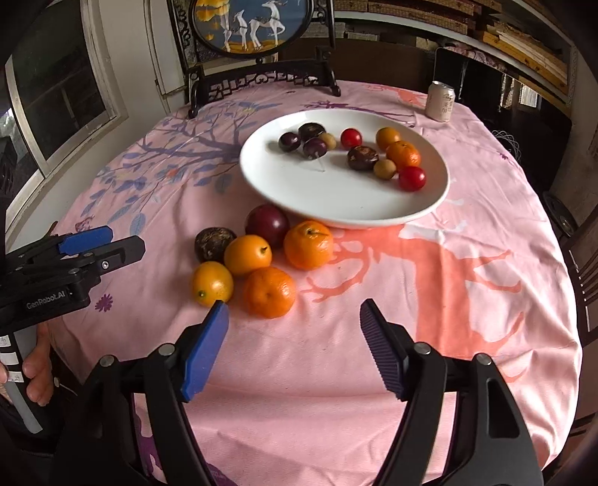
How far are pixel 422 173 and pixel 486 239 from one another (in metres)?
0.106

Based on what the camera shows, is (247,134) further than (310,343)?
Yes

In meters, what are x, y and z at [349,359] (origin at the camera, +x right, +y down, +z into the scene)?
(0.038, 0.082, 0.145)

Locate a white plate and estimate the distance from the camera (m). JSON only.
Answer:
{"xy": [359, 209], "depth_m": 0.223}

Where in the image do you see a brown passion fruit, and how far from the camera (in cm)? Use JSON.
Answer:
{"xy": [214, 244], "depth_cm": 19.1}

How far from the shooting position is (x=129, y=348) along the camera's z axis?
0.147m

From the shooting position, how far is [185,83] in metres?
1.183

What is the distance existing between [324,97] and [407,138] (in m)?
0.279

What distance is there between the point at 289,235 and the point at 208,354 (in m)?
0.115

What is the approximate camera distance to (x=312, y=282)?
0.611 feet

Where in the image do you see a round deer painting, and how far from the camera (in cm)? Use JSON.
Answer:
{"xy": [258, 79], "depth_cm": 49.2}

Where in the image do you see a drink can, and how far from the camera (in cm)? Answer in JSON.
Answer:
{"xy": [441, 101], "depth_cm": 35.1}

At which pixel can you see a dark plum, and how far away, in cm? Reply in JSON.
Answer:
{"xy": [267, 224], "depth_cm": 19.0}

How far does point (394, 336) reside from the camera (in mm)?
81

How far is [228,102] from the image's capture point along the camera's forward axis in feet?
1.611

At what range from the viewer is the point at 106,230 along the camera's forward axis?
6.53 inches

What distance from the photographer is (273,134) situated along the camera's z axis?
305 millimetres

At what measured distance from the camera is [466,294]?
0.160 m

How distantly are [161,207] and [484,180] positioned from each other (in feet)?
1.524

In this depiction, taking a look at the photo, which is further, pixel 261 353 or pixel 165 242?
pixel 165 242

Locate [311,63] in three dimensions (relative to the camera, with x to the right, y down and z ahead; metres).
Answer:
(0.040, -0.472, 0.465)

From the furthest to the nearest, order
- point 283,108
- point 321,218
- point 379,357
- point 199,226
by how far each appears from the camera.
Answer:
point 283,108, point 199,226, point 321,218, point 379,357
